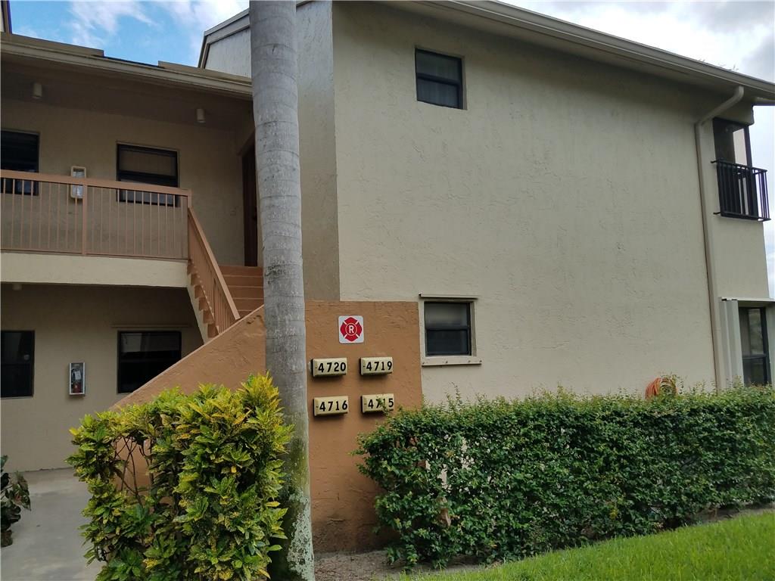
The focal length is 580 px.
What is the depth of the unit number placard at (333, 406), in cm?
472.1
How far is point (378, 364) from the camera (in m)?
4.916
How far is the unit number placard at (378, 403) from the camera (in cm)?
491.3
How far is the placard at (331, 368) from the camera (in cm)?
474.9
